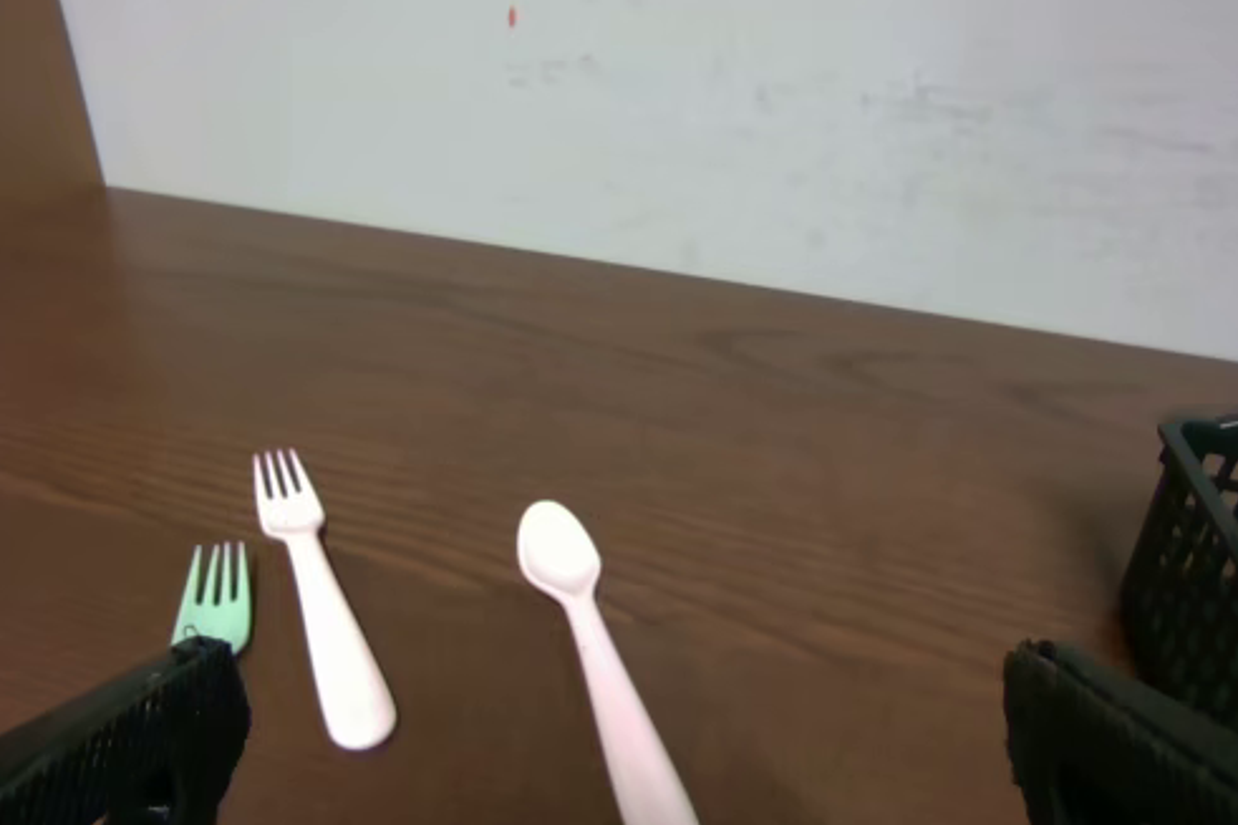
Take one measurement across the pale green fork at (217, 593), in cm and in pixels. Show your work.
Real span ≈ 2.6 cm
Opposite edges: (185, 589), (250, 599)
Span in the image = √((250 − 185)² + (599 − 589)²) = 66 px
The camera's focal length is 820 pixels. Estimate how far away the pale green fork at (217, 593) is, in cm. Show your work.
Depth = focal length × real span / span in the image = 820 × 2.6 / 66 = 32.3 cm
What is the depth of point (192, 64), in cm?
61.6
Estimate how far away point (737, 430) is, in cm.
44.9
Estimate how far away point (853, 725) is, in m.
0.292
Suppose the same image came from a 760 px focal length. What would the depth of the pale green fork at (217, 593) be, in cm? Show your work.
Depth = focal length × real span / span in the image = 760 × 2.6 / 66 = 29.9 cm
